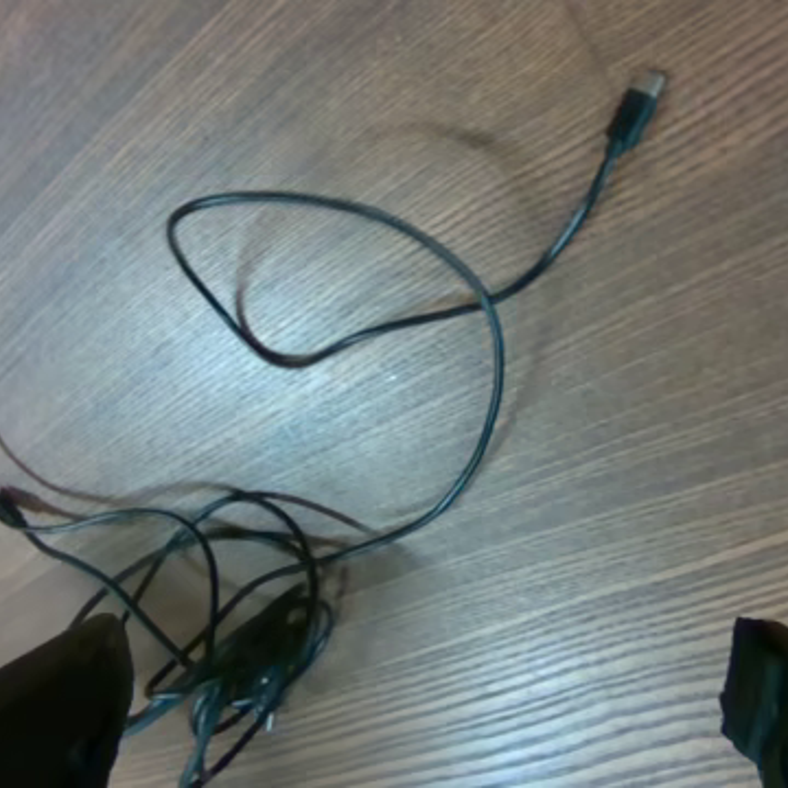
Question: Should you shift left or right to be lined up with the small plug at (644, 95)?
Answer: right

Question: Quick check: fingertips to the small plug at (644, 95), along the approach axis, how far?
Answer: 17.0 centimeters

